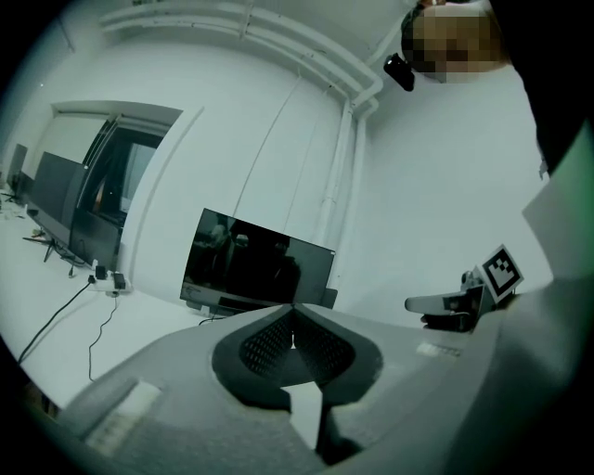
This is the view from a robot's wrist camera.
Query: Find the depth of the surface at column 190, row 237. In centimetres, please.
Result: 62.8 centimeters
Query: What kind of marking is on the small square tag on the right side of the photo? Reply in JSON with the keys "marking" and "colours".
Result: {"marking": "blocky square code pattern", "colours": ["black", "white"]}
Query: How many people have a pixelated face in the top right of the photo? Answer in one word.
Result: One
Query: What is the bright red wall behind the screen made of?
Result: The wall behind the screen isn't red; it's a pale, whitish colour.
